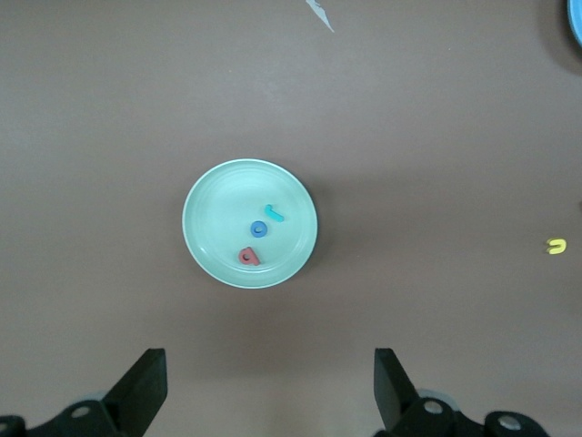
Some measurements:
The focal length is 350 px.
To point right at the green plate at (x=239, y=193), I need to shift 7.1 cm left and 7.3 cm up.
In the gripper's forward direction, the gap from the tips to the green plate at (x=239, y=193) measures 37.0 cm.
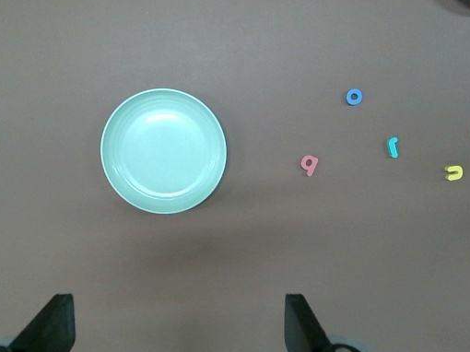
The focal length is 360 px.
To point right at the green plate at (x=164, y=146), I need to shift 5.3 cm left and 5.8 cm up.
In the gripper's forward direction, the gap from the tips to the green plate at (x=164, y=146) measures 42.2 cm.
